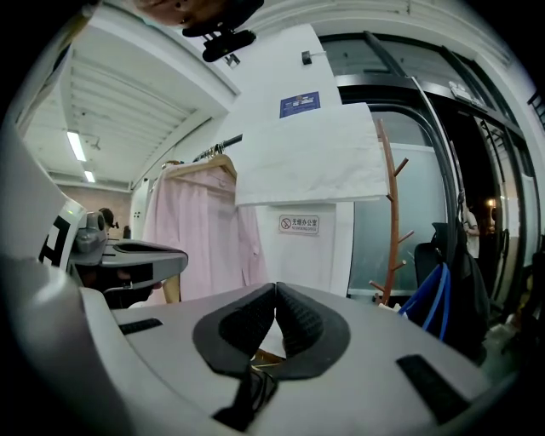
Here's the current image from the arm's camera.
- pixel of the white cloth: (311,162)
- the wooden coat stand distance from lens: 428mm
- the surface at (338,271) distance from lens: 639mm
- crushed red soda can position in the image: no crushed red soda can visible
